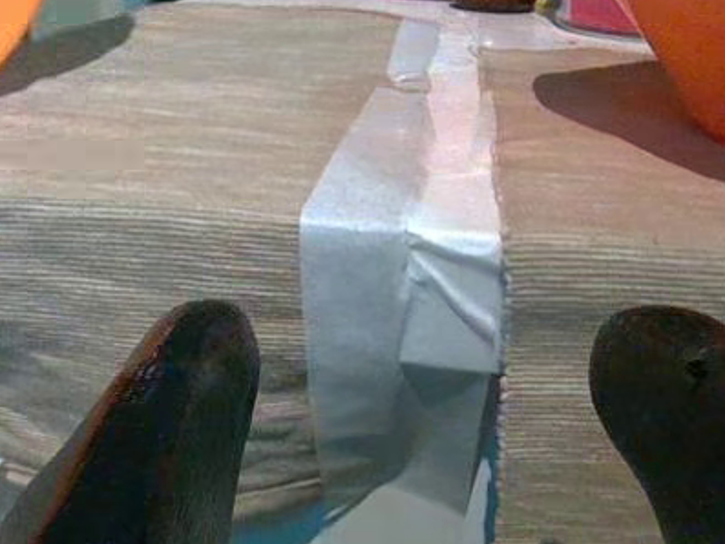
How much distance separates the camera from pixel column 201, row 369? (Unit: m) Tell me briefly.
Somewhere near 0.081 m.
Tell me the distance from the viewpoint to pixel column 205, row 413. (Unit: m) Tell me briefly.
0.078 m, roughly.
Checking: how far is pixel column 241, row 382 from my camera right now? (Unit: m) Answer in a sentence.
Its depth is about 0.094 m.
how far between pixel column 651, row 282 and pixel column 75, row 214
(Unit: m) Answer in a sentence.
I get 0.125 m.
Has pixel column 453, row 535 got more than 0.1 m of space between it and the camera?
Yes.
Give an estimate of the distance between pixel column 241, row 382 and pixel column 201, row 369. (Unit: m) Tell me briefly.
Straight line: 0.014 m.
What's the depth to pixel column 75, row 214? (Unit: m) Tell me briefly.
Maybe 0.168 m.
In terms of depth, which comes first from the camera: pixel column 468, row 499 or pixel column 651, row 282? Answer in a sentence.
The nearer one is pixel column 651, row 282.
